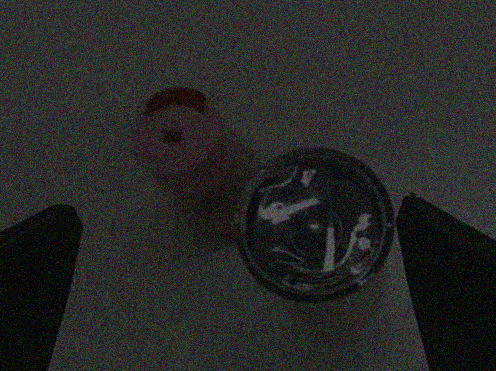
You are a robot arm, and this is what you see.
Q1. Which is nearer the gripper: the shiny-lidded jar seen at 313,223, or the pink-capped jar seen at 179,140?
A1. the shiny-lidded jar

